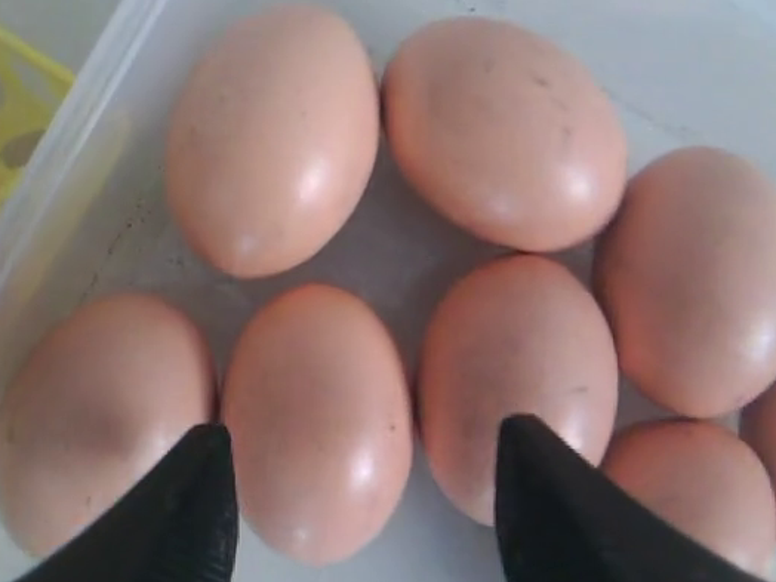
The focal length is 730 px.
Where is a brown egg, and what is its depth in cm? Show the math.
Position in the image: (516, 342)
Edges: (423, 431), (606, 325)
Size in pixels = √((606 − 423)² + (431 − 325)²) = 211 px
Real size ≈ 4.5 cm
Depth = focal length × real size ÷ size in pixels = 730 × 4.5 ÷ 211 = 15.6 cm
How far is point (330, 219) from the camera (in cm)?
14.8
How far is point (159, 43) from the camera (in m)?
0.18
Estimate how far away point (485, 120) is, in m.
0.14
